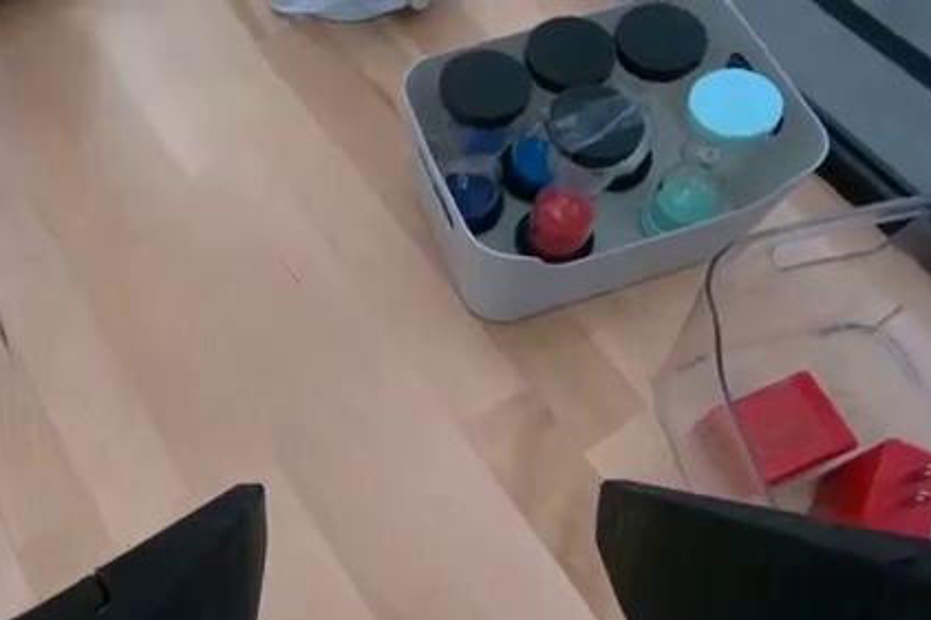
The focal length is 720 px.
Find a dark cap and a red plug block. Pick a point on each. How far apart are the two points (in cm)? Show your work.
Dark cap: pixel (658, 34), depth ~ 36.3 cm
Red plug block: pixel (879, 493), depth ~ 31.6 cm
Offset in the image plane ~ 24.0 cm
Depth offset = 36.3 - 31.6 = 4.7 cm
Total distance = sqrt(offset in the image plane**2 + depth offset**2) = sqrt(24.0**2 + 4.7**2) = 24.5 cm
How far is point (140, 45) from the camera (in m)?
0.515
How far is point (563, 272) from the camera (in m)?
0.373
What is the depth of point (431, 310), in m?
0.424
